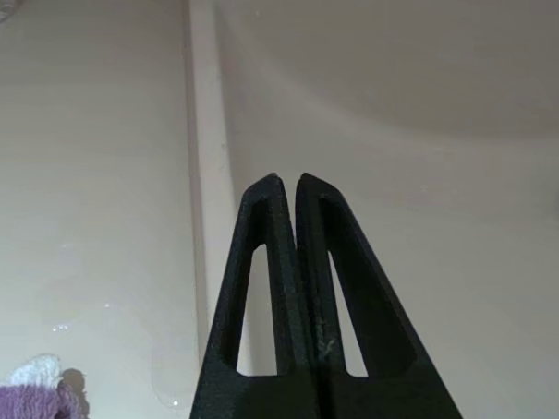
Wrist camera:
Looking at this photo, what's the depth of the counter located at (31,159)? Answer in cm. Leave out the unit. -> 35.1
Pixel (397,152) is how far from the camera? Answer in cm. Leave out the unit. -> 46.6
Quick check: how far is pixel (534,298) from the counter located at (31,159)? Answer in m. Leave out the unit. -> 0.325
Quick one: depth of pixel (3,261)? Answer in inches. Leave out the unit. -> 11.8
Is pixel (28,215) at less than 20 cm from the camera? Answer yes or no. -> no
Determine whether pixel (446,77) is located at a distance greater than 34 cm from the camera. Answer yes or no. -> yes
